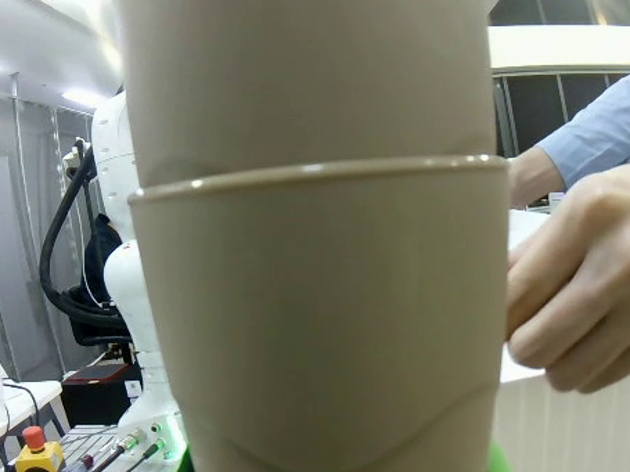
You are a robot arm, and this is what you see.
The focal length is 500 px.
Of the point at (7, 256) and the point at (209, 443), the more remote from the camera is the point at (7, 256).
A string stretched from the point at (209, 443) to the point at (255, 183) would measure 47 millimeters.
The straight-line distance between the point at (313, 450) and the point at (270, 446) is 7 millimeters.
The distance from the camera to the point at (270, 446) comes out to 73 millimeters.
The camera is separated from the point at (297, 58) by 62 millimeters.
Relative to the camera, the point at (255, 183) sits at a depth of 63 millimeters.
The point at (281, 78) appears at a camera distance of 63 millimeters.
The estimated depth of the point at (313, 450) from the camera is 71 millimeters.
